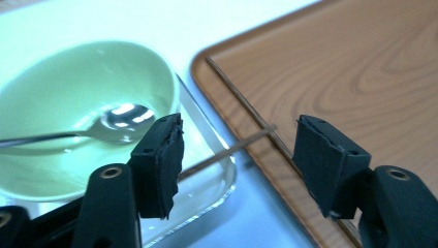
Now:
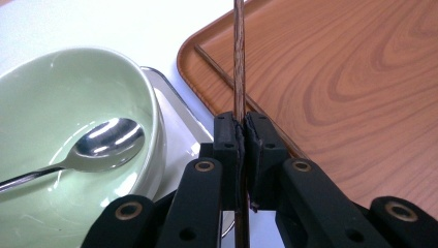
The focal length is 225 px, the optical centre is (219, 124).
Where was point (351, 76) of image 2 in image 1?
[332, 96]
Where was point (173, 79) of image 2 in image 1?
[184, 80]
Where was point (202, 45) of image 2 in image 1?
[213, 58]
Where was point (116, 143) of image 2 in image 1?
[135, 121]
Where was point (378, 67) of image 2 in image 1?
[354, 92]
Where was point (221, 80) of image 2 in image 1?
[225, 86]
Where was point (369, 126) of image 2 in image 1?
hidden
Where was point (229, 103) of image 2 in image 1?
[230, 105]
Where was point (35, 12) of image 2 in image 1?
[70, 13]
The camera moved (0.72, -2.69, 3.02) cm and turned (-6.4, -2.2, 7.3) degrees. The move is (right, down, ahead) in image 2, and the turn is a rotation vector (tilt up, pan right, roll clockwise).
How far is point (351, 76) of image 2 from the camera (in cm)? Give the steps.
In image 1: (332, 96)
Lens distortion: small
Corrected for the turn = (332, 96) rotated by (6.4, 2.2, -7.3) degrees = (340, 54)
Disparity in y = 54 - 76 = -22 px
Pixels from centre = 54 - 124 = -70 px
Depth = (focal length × move down - pixels from centre × move ahead) / disparity = (225 × (-2.69) - (-70) × 3.02) / (-22) = (-605.25 - (-211.4)) / (-22) = -393.85 / (-22) = 17.9 cm
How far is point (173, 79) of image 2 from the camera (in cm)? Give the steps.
In image 1: (184, 80)
Lens distortion: small
Corrected for the turn = (184, 80) rotated by (6.4, 2.2, -7.3) degrees = (185, 58)
Disparity in y = 58 - 79 = -21 px
Pixels from centre = 58 - 124 = -66 px
Depth = (focal length × move down - pixels from centre × move ahead) / disparity = (225 × (-2.69) - (-66) × 3.02) / (-21) = (-605.25 - (-199.32)) / (-21) = -405.93 / (-21) = 19.3 cm
